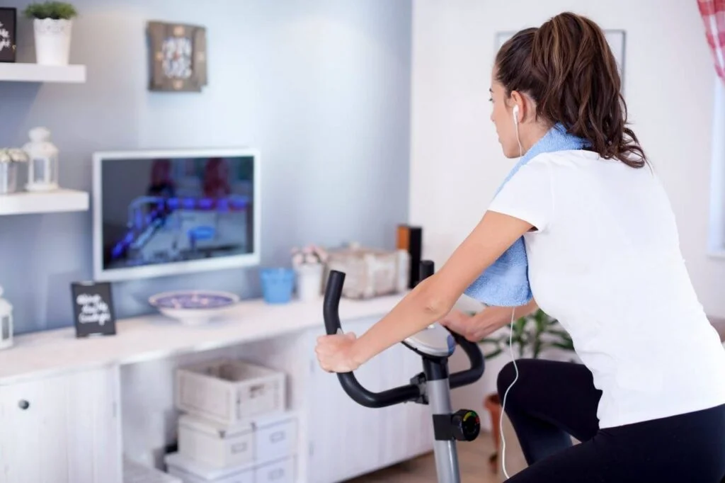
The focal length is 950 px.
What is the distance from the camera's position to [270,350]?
351 cm

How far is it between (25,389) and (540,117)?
5.42 feet

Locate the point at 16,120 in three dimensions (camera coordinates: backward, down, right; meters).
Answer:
(-3.03, -0.39, -1.10)

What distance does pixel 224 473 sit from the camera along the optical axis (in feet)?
10.5

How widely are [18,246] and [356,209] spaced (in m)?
1.56

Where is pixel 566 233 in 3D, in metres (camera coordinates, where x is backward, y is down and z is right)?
(-1.71, -0.01, 0.37)

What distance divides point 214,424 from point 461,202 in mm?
1573

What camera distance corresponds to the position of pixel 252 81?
3682 millimetres

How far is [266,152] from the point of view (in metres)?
3.77

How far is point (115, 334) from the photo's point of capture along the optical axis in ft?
10.2

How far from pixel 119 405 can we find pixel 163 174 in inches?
35.3

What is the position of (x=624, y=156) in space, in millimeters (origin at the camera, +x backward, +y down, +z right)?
(-1790, -160, 493)

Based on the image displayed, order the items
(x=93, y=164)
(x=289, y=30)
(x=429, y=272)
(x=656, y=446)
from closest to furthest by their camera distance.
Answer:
(x=656, y=446) → (x=429, y=272) → (x=93, y=164) → (x=289, y=30)

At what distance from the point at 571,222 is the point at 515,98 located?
11.2 inches

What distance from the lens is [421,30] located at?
170 inches

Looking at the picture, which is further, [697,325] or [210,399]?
[210,399]

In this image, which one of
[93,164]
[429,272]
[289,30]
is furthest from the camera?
[289,30]

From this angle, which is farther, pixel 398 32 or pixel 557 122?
pixel 398 32

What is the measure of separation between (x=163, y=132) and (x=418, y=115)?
4.50 feet

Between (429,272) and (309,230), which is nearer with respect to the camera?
(429,272)

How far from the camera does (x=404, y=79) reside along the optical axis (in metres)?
4.32

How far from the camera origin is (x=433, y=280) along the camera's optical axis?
69.2 inches

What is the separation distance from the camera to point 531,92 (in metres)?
1.81
